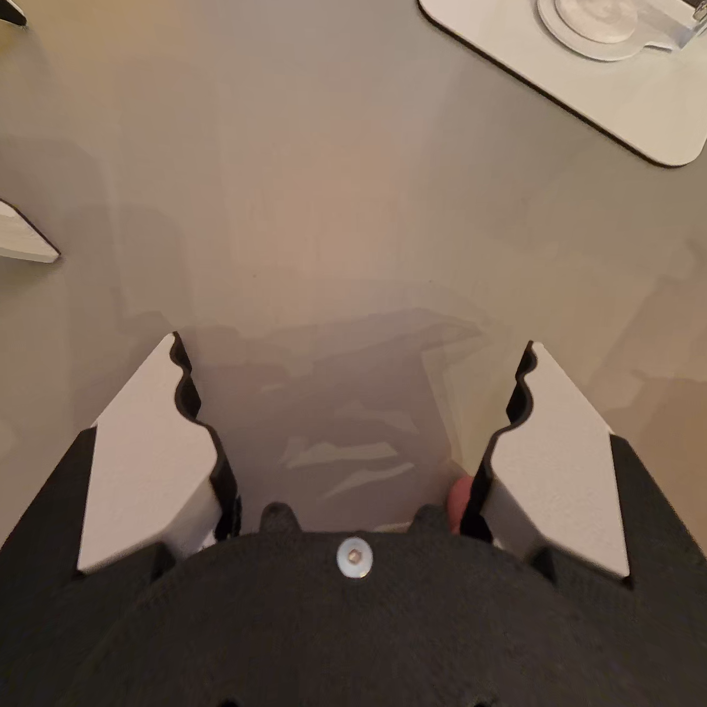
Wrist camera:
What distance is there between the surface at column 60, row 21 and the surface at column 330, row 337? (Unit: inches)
9.5 in.
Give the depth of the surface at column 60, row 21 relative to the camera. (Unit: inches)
6.7 in.
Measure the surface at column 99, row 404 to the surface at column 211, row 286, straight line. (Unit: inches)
2.8 in.
